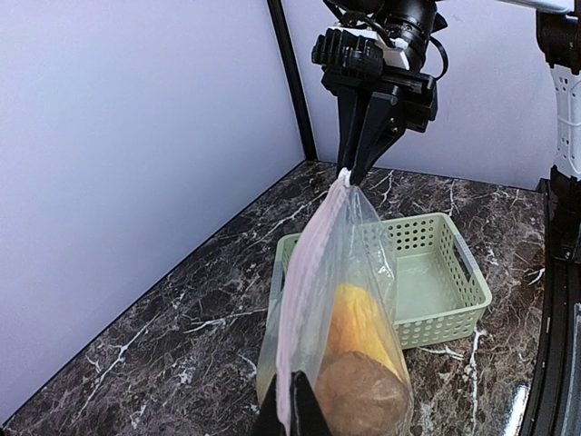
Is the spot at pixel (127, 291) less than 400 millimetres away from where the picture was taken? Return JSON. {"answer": false}
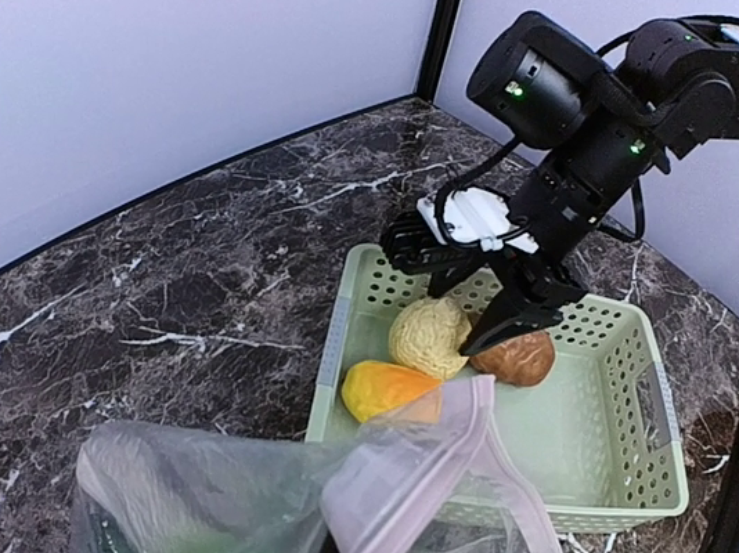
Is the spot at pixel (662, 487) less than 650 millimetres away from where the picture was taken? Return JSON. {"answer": true}
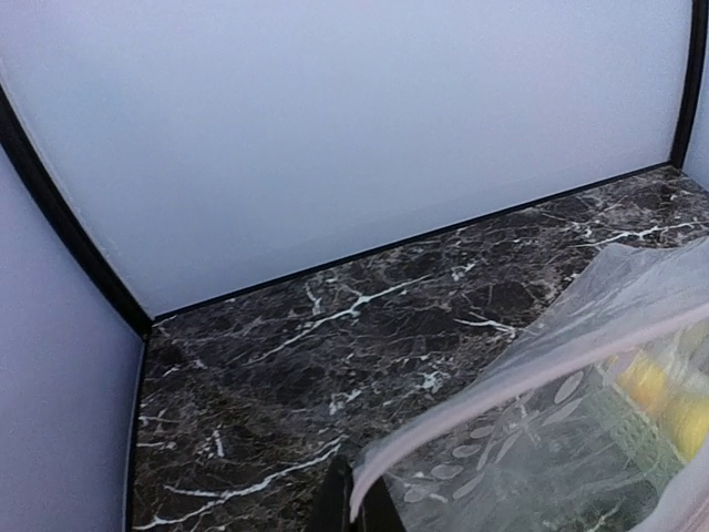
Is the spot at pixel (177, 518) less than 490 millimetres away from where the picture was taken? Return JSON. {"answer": true}
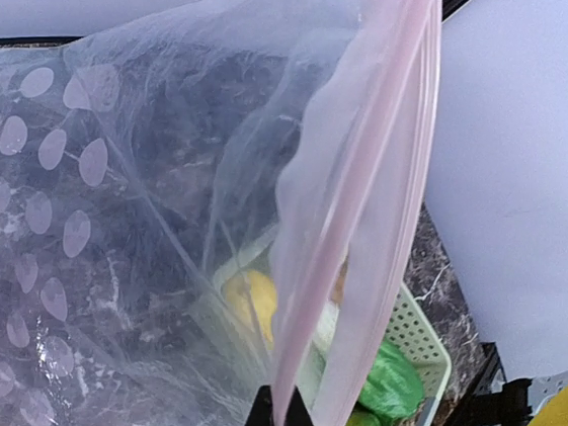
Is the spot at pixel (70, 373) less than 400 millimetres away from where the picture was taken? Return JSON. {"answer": true}
